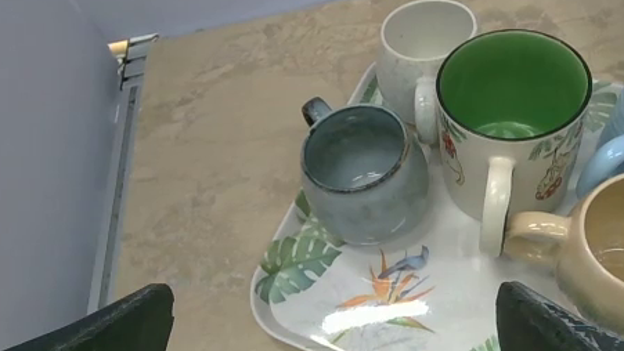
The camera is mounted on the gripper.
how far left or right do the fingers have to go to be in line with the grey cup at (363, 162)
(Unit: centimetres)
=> It's 1.0 cm to the right.
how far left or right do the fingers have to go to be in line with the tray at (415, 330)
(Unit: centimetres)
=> It's 4.8 cm to the right.
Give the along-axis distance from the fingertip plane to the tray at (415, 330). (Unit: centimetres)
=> Looks like 11.8 cm.
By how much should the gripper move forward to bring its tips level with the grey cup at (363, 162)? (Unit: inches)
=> Something like 9.6 in.
